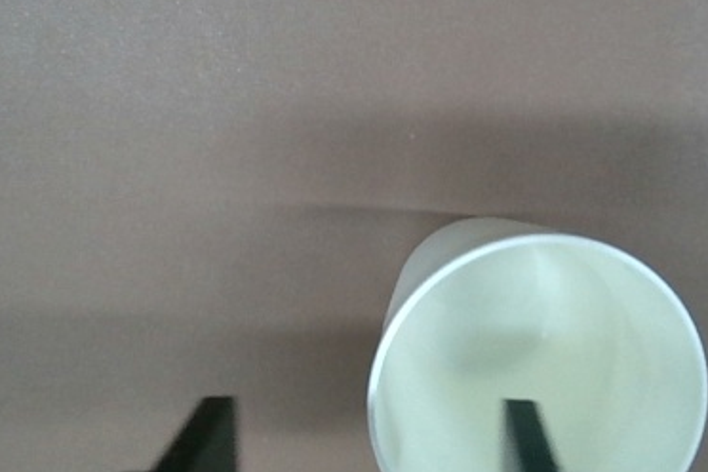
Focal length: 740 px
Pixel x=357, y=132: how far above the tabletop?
It's 0 mm up.
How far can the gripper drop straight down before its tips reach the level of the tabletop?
The drop is 81 mm.
